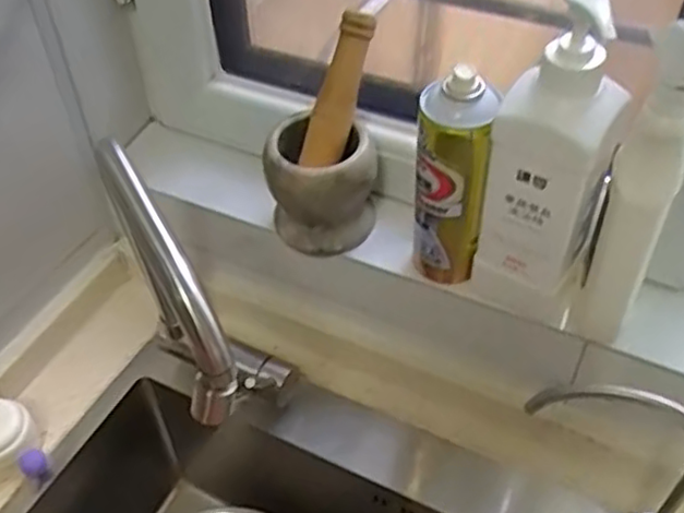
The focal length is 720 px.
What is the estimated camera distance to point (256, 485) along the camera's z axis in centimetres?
89.8

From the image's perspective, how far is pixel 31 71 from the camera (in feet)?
2.260

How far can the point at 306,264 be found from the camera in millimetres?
801

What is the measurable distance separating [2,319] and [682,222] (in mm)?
671

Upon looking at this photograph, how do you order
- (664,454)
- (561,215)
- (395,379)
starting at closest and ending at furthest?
1. (561,215)
2. (664,454)
3. (395,379)

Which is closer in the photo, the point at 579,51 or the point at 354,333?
the point at 579,51

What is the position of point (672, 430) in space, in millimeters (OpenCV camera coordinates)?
(290, 153, 643)

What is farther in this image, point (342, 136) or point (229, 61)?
point (229, 61)

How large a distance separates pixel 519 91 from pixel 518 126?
1.11 inches

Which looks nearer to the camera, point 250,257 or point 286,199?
point 286,199

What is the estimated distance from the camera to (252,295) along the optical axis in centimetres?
80.8

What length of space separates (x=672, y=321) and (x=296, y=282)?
387 mm

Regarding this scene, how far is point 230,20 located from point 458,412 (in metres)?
0.482

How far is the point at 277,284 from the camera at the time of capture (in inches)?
31.80

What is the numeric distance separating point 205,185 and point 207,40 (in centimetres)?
19.1

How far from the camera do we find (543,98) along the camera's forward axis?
0.499 meters

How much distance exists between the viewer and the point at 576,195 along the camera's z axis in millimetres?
529

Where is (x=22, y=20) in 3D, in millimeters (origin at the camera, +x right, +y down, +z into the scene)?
(-294, -217, 660)

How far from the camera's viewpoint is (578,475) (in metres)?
0.706

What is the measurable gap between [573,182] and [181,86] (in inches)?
18.46

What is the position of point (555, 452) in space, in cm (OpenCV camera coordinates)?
(20.4, 18.7, 69.8)

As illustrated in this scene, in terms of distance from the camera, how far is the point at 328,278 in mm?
806

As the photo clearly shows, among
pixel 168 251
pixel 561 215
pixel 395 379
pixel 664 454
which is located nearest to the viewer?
pixel 168 251
